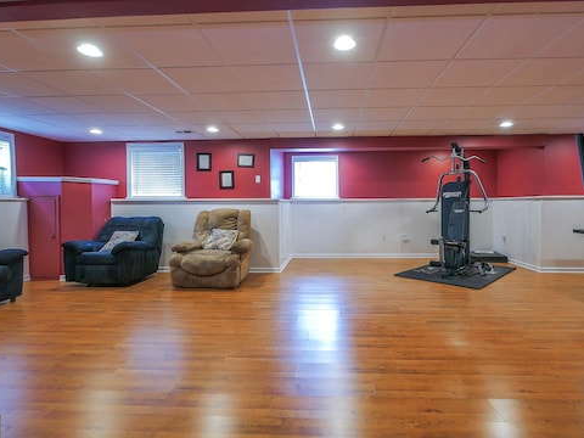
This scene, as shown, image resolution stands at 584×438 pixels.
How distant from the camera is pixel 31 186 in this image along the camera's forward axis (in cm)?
529

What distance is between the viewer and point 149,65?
9.76ft

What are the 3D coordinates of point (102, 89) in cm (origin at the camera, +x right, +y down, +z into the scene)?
(-193, -134, 361)

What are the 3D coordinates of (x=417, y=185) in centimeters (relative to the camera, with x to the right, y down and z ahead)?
(268, -71, 682)

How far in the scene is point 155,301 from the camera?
3.93 m

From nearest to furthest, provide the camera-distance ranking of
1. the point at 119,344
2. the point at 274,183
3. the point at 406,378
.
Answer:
the point at 406,378 → the point at 119,344 → the point at 274,183

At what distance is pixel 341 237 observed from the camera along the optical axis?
6.65 m

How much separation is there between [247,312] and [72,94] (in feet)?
9.79

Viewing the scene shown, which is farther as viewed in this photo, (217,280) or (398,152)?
(398,152)

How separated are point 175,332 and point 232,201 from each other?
2.77m

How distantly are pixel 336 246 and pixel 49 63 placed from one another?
5.08m

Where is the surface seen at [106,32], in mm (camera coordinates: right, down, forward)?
(-1279, -1301, 2432)

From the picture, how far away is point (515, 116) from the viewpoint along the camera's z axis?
4.34 m

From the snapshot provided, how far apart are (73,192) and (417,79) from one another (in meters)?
5.03

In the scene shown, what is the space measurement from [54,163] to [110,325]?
4.58 metres

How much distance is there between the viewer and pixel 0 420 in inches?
71.8

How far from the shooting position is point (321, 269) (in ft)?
18.2

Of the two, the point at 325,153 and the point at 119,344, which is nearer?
the point at 119,344

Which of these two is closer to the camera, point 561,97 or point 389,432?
point 389,432

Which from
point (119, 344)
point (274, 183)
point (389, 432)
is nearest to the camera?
point (389, 432)

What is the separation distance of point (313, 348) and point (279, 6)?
7.34 feet

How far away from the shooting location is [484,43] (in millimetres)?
2386

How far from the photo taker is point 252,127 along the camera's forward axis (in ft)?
17.2
